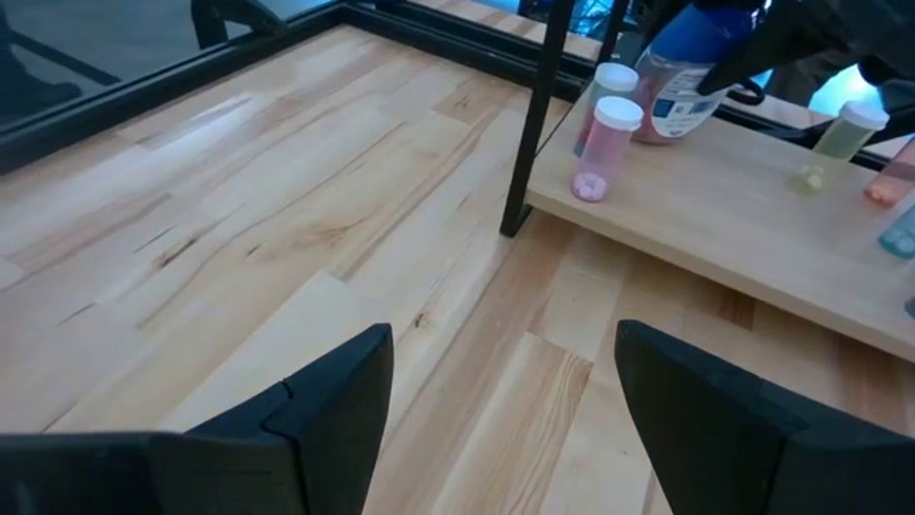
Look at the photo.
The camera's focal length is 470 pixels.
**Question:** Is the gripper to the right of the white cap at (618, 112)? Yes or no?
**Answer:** no

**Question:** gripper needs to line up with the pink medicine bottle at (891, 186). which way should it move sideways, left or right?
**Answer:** right

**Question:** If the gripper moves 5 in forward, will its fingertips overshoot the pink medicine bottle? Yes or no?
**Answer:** no

